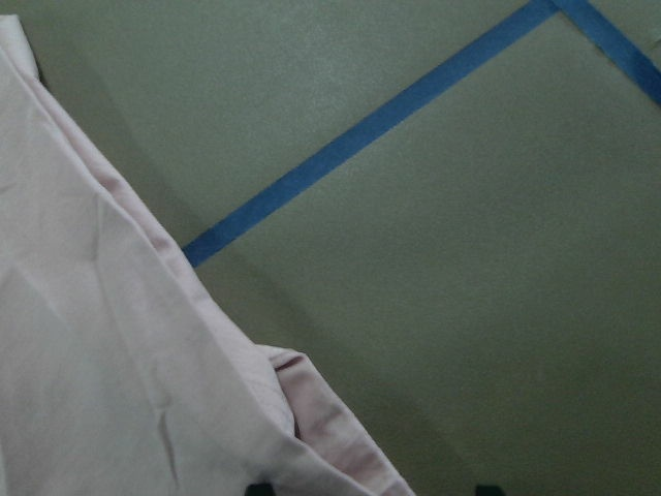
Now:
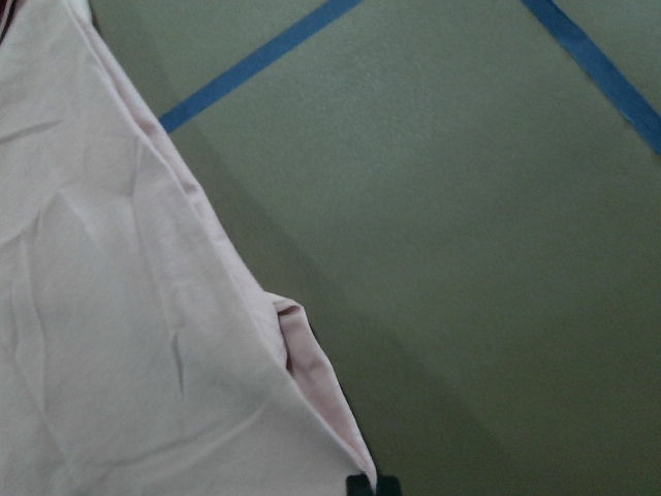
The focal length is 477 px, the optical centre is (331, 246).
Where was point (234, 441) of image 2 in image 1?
out of view
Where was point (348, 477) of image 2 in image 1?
out of view
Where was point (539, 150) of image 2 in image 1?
out of view
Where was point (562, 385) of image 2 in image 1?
out of view
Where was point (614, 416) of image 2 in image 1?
out of view
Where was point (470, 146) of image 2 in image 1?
[598, 264]
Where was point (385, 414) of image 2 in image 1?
out of view
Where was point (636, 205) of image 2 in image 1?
out of view
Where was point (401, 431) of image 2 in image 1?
out of view
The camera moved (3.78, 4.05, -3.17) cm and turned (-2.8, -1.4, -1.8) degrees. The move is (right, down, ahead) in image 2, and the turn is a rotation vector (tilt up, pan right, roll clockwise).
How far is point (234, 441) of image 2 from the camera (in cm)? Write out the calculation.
Same point in image 1: out of view, so can't triangulate
Depth by eye: about 18.0 cm
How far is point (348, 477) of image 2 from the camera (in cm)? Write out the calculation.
Same point in image 1: out of view, so can't triangulate
Depth by eye: about 16.3 cm
